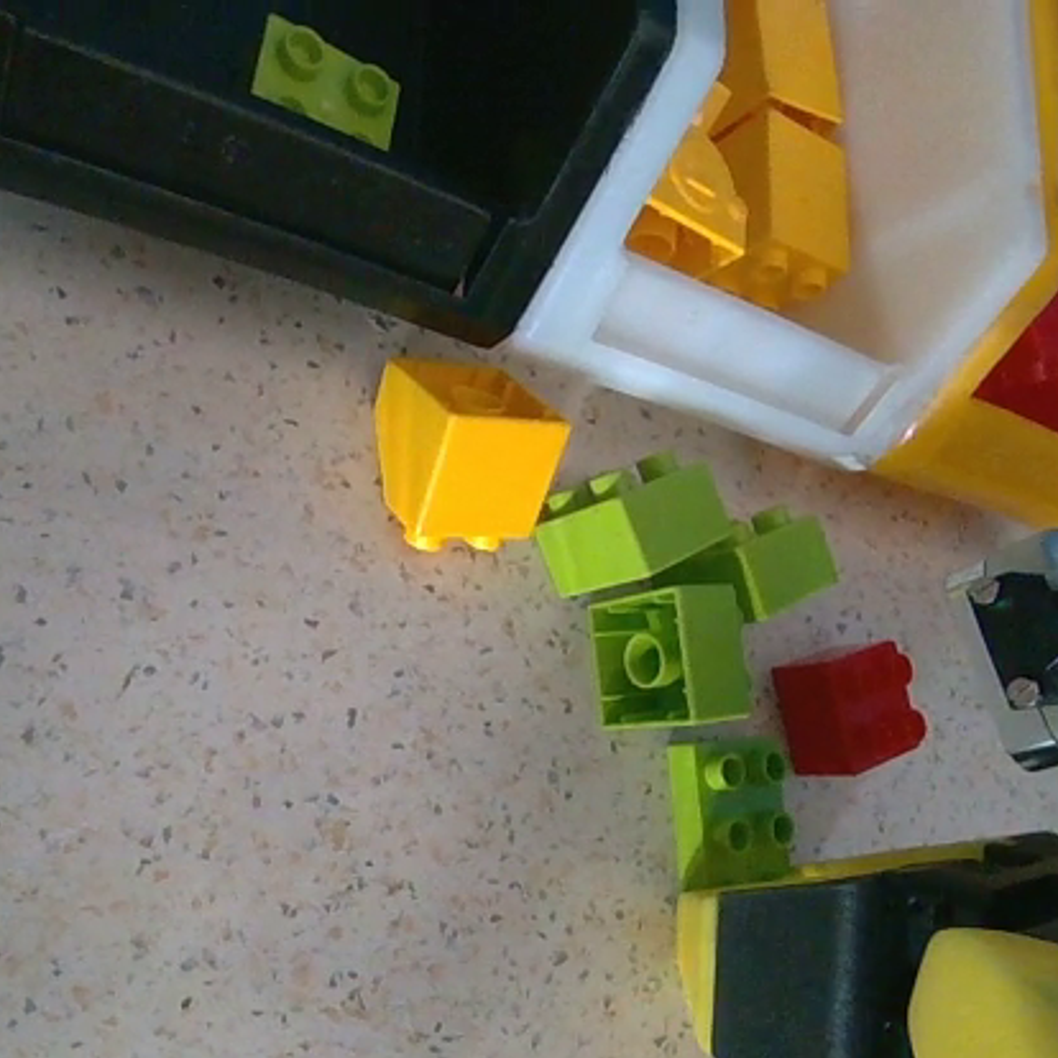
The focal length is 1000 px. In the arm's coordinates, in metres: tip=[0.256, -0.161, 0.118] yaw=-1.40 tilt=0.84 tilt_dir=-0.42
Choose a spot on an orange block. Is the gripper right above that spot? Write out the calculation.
Orange block: pixel (463, 456)
Where the gripper would land: (111, 891)
Gap right in the image ≈ 0.060 m
Gap up in the image ≈ 0.087 m
Image right, in the arm's axes = (cos(yaw), sin(yaw)) = (cos(-1.40), sin(-1.40)) = (0.170, -0.985)
Image up, in the arm's axes = (-sin(yaw), cos(yaw)) = (0.985, 0.170)
Move = gap right * image right + gap up * image up = 0.060 * (0.170, -0.985) + 0.087 * (0.985, 0.170) = (0.096, -0.044) m
Goal = tip + move = (0.256, -0.161) + (0.096, -0.044) = (0.352, -0.205) m
Distance to move = sqrt(0.096^2 + (-0.044)^2) = 0.106 m
Lined up (within 0.02 m)? 0.106 >= 0.02, so no
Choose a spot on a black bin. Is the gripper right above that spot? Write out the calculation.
Black bin: pixel (231, 152)
Where the gripper would land: (111, 891)
Gap right in the image ≈ 0.002 m
Gap up in the image ≈ 0.128 m
Image right, in the arm's axes = (cos(yaw), sin(yaw)) = (cos(-1.40), sin(-1.40)) = (0.170, -0.985)
Image up, in the arm's axes = (-sin(yaw), cos(yaw)) = (0.985, 0.170)
Move = gap right * image right + gap up * image up = 0.002 * (0.170, -0.985) + 0.128 * (0.985, 0.170) = (0.126, 0.020) m
Goal = tip + move = (0.256, -0.161) + (0.126, 0.020) = (0.382, -0.141) m
Distance to move = sqrt(0.126^2 + 0.020^2) = 0.128 m
Lined up (within 0.02 m)? 0.128 >= 0.02, so no
